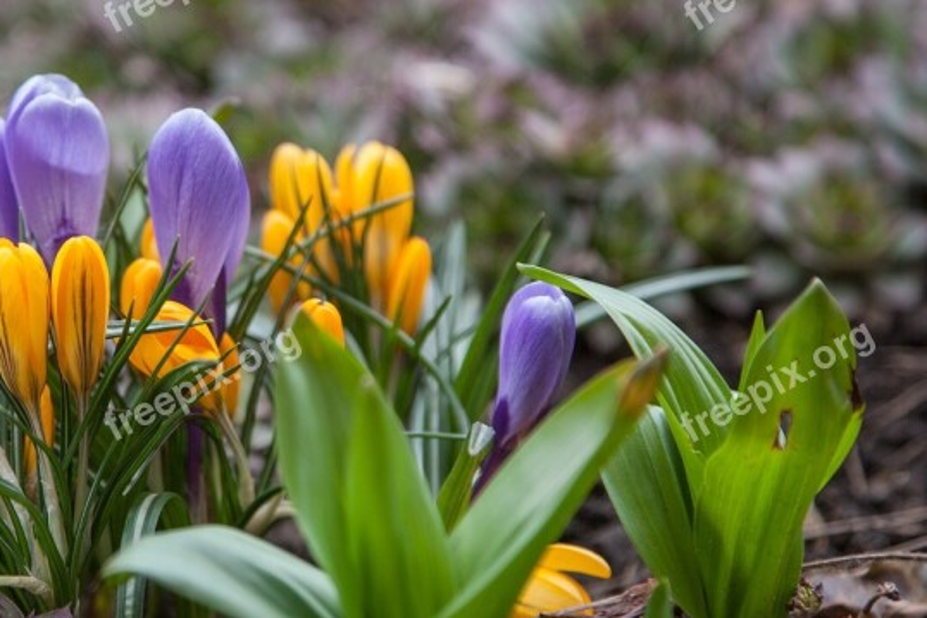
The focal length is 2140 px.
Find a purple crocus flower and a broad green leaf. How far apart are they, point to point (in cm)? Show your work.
Purple crocus flower: pixel (199, 207), depth ≈ 46.6 cm
Broad green leaf: pixel (772, 470), depth ≈ 44.2 cm
Gap across the image ≈ 13.2 cm
Depth gap = 46.6 − 44.2 = 2.4 cm
Total distance = √(gap across the image² + depth gap²) = √(13.2² + 2.4²) = 13.4 cm
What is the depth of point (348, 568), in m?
0.406
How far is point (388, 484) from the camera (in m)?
0.395
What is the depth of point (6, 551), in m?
0.470
